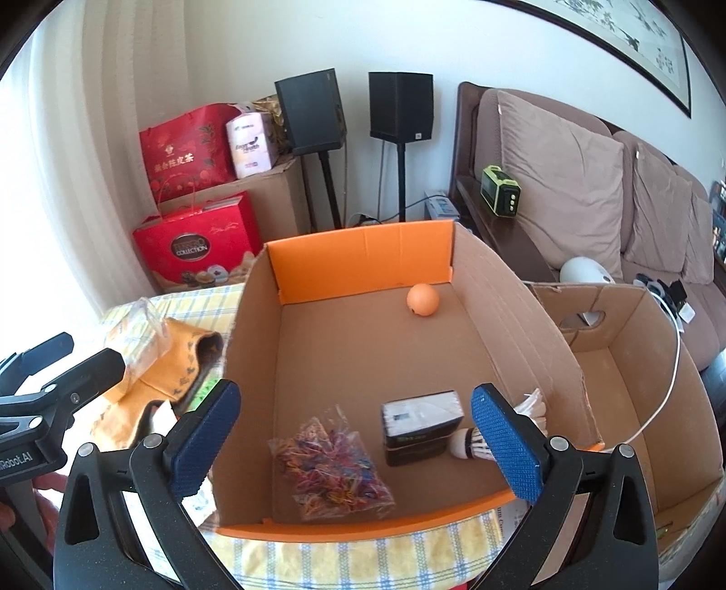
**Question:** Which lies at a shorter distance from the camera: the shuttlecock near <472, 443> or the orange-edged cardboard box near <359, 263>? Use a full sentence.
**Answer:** Of the shuttlecock near <472, 443> and the orange-edged cardboard box near <359, 263>, nearest the camera position is the shuttlecock.

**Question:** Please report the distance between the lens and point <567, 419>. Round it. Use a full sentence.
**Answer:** Point <567, 419> lies at roughly 6 in from the camera.

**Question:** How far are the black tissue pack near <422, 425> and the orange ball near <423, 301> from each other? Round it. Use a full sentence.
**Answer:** From the black tissue pack near <422, 425> to the orange ball near <423, 301> it is 7 in.

